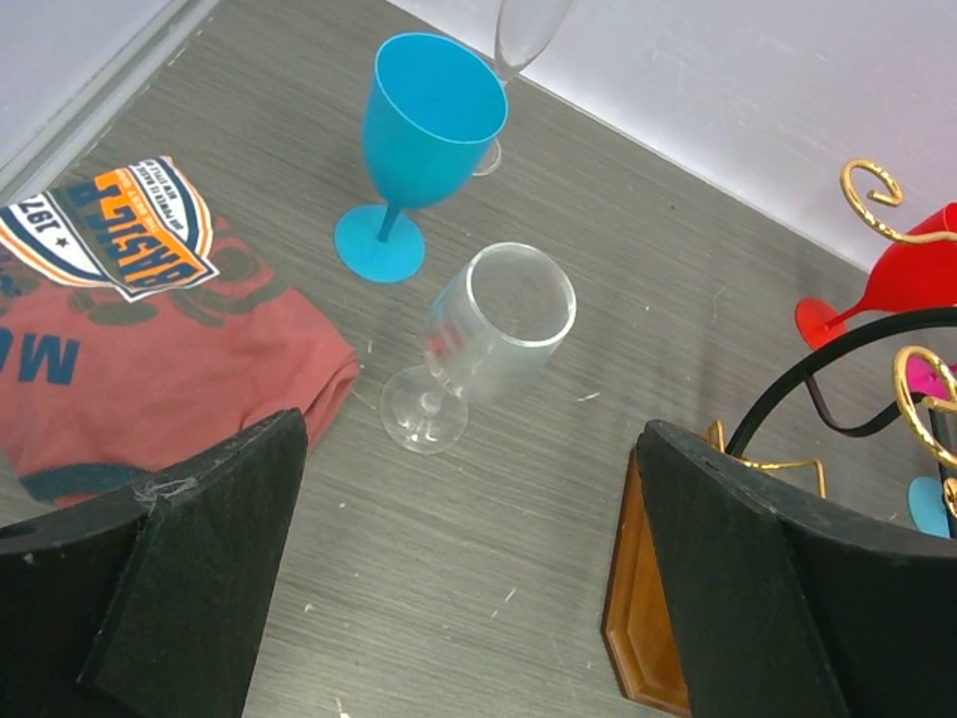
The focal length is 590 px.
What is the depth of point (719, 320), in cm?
58.5
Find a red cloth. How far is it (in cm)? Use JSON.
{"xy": [111, 380], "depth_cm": 32.4}
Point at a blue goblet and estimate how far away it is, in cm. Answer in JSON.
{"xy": [437, 111], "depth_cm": 39.0}
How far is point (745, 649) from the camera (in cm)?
9.1
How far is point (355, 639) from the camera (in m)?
0.36
